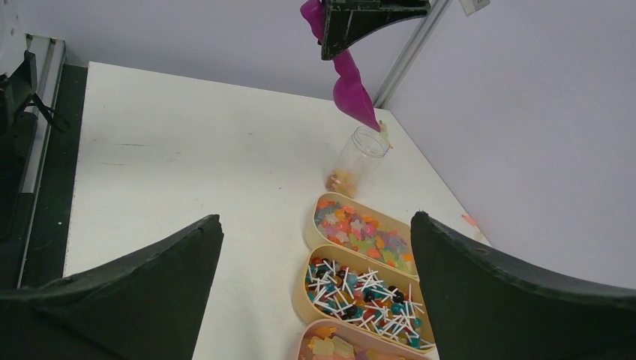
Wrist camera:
Can you tell how much farther the camera is from pixel (497, 236) than from the trays at (367, 295)? No need to be exact. Tell me briefly.
by 9 inches
Give the depth of pixel (41, 310) relative to the camera. No need to be exact. Tell me briefly.
About 2 inches.
Checking: how far is pixel (108, 289) from my camera right now? No need to be exact. Tell me briefly.
Roughly 3 inches.
